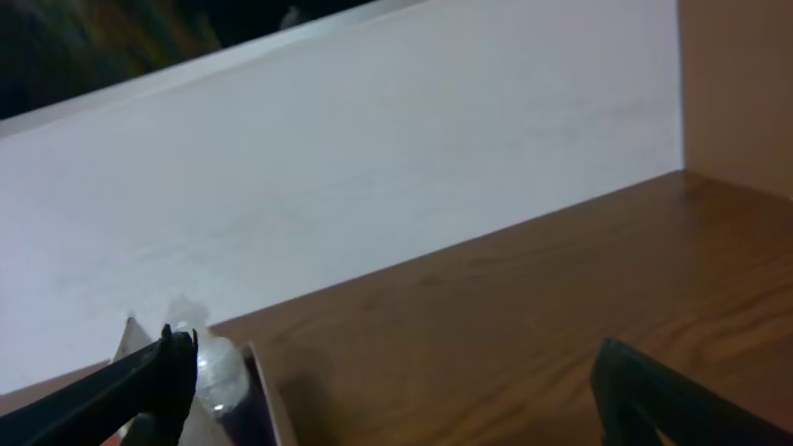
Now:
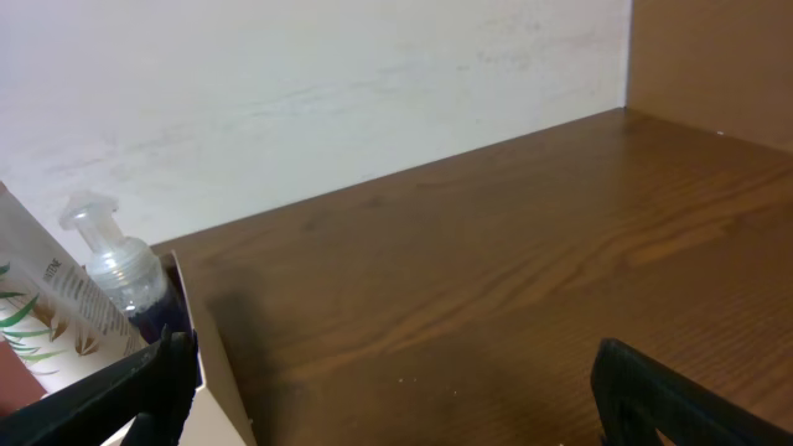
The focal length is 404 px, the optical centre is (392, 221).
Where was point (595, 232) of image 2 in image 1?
[664, 318]
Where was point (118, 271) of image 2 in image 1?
[208, 373]
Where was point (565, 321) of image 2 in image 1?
hidden
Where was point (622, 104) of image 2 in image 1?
[681, 167]
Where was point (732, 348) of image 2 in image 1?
out of view
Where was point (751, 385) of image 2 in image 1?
out of view
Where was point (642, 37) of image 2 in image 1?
[697, 102]
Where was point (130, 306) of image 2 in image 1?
[218, 406]
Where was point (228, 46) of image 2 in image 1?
[296, 142]
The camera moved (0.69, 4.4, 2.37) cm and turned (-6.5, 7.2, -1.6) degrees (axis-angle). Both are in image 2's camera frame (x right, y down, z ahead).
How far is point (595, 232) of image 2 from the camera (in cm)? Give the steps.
In image 1: (664, 318)
Lens distortion: small
Without the rotation = (664, 318) rotated by (6.5, -7.2, 1.6) degrees = (589, 272)
Shift in y = 272 - 232 = 40 px
Pixels from centre = 272 - 221 = 51 px
Depth = (focal length × move down - pixels from centre × move ahead) / shift = (404 × 4.4 - 51 × 2.37) / 40 = (1777.6 - 120.87) / 40 = 1656.73 / 40 = 41.4 cm
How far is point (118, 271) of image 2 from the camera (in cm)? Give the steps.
In image 1: (208, 373)
Lens distortion: small
Without the rotation = (208, 373) rotated by (6.5, -7.2, 1.6) degrees = (147, 325)
Shift in y = 325 - 271 = 54 px
Pixels from centre = 325 - 221 = 104 px
Depth = (focal length × move down - pixels from centre × move ahead) / shift = (404 × 4.4 - 104 × 2.37) / 54 = (1777.6 - 246.48) / 54 = 1531.12 / 54 = 28.4 cm
